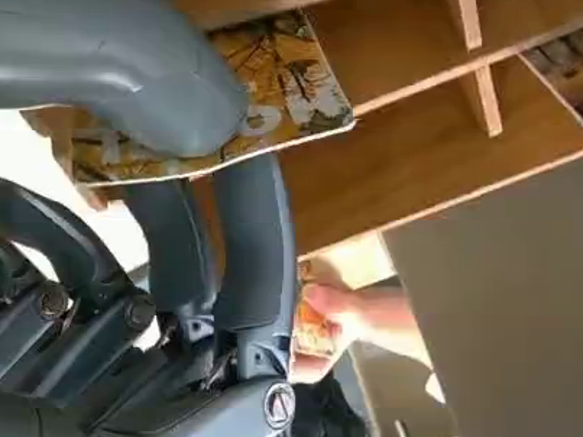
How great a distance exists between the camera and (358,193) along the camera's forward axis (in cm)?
18.9

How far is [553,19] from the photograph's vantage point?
0.15 m

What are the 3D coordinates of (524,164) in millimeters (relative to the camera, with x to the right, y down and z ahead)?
(61, -14, 174)

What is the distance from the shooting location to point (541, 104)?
17.9 cm

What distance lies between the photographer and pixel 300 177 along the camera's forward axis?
0.20 meters

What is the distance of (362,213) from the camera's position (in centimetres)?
18.5

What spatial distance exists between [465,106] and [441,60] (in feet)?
0.11

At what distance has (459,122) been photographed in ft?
0.61

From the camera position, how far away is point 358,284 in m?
0.59

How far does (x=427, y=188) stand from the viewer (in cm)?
18.1

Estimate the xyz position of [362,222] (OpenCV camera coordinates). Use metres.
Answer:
(0.020, 0.001, 0.184)

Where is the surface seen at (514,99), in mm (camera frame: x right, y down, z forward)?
(61, -33, 183)

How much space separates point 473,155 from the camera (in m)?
0.18
